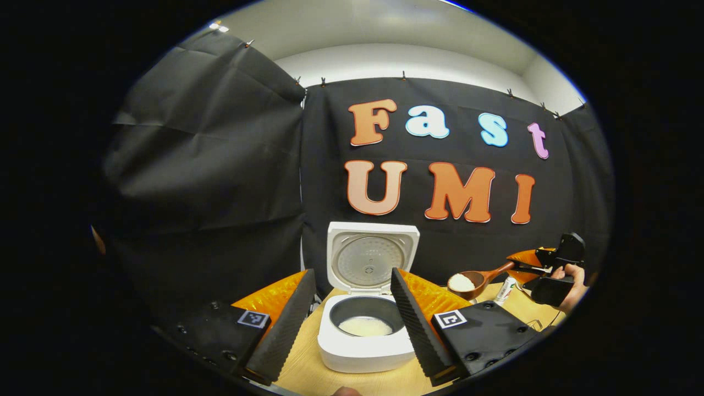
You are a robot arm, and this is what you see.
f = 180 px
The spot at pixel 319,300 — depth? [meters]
roughly 1.063 meters
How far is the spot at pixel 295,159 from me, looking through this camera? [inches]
roughly 37.2 inches
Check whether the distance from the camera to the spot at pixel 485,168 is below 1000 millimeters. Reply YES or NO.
YES
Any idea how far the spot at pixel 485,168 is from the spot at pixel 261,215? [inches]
roughly 44.1 inches
